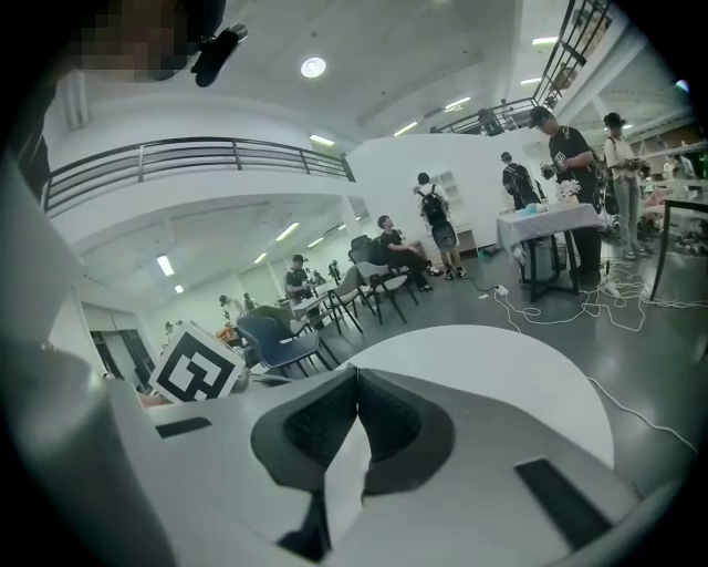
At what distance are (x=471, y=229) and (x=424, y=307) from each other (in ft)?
7.595

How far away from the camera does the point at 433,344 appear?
1.221 feet

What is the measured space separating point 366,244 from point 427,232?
1.979 metres

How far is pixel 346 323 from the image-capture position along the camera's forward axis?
256.9 cm

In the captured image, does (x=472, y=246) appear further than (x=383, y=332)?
Yes

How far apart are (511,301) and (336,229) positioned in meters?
6.426

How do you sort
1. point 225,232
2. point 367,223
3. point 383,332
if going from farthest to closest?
point 367,223, point 225,232, point 383,332

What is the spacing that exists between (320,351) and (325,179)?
3558mm

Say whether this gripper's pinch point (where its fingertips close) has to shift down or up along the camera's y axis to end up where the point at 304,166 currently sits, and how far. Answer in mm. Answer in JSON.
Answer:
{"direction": "up", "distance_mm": 2793}

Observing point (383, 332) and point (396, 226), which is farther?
point (396, 226)

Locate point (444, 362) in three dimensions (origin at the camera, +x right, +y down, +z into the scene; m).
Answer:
(0.183, 0.166, 0.312)

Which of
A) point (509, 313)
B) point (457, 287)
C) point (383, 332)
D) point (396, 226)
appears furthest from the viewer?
point (396, 226)

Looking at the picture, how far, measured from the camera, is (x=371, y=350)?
17.59 inches

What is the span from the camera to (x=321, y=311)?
127.23 inches

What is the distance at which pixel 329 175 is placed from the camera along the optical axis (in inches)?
156.58

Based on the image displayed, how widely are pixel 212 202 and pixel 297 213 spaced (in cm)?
257.2

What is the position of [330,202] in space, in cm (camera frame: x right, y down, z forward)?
(-83.1, -248.2, 464.3)

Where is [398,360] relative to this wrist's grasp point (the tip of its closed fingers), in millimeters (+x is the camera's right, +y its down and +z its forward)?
(106, 131, 271)

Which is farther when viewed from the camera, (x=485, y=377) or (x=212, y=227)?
(x=212, y=227)

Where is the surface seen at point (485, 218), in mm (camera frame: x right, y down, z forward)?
(2886, -1502, 3086)

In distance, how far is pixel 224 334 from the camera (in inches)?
171.84

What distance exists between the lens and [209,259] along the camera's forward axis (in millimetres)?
3700

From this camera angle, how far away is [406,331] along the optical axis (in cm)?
171.1

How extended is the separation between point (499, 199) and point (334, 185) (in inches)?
150.73

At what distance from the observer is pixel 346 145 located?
18.491 ft

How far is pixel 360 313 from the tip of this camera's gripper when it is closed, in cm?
270.1

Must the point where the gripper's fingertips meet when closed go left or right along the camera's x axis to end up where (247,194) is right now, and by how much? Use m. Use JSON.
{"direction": "left", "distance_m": 1.690}
